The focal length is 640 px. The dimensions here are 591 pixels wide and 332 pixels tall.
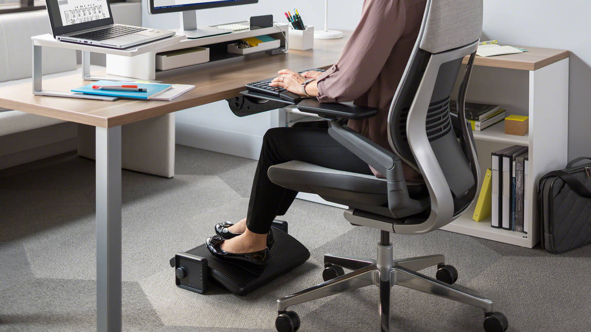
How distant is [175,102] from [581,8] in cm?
179

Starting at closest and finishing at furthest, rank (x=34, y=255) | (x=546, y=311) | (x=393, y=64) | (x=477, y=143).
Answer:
(x=393, y=64), (x=546, y=311), (x=34, y=255), (x=477, y=143)

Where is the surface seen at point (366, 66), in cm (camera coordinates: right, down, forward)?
(18, -25, 160)

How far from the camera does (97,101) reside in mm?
1699

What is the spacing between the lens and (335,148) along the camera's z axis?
1797mm

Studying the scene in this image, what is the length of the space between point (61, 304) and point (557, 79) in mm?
2061

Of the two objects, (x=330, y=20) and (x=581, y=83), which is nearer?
(x=581, y=83)

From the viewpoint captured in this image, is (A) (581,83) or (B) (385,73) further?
(A) (581,83)

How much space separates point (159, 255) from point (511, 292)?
1302 millimetres

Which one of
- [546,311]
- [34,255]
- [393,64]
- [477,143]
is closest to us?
[393,64]

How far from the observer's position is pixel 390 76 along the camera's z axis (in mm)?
1656

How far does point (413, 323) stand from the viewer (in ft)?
6.61

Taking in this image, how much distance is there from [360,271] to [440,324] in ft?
0.99

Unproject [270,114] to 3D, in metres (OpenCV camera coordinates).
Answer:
(-0.13, -0.27, 3.33)

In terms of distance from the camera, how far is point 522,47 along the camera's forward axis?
275 centimetres

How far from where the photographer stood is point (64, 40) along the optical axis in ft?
5.96

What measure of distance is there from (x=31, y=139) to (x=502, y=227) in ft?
8.12

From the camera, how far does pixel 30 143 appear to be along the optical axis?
3.49 meters

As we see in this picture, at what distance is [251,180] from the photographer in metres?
3.33

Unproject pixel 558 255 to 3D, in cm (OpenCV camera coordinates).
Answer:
(103, 35, 249)

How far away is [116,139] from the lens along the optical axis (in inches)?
62.2

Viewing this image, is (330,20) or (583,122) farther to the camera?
(330,20)

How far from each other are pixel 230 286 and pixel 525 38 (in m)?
1.66
